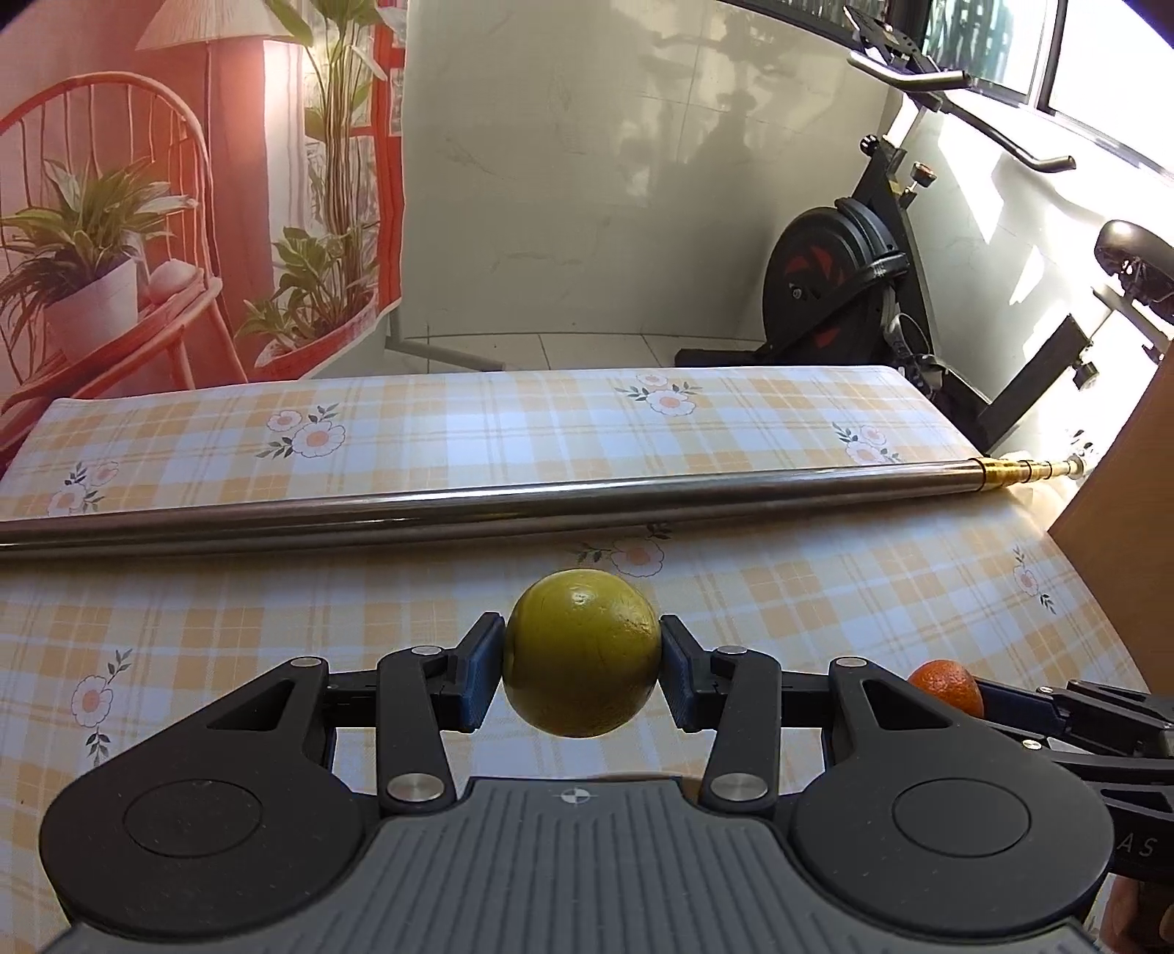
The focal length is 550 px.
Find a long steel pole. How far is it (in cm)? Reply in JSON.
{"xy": [476, 509], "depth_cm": 28.7}
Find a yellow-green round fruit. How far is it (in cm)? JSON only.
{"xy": [581, 652], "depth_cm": 12.3}
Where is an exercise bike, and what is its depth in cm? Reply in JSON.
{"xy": [866, 279], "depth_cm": 95.4}
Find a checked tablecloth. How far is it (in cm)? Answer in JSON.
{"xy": [219, 608], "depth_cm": 24.4}
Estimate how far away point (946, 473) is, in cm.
36.9
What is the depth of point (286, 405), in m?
0.37
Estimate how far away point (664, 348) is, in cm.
148.1
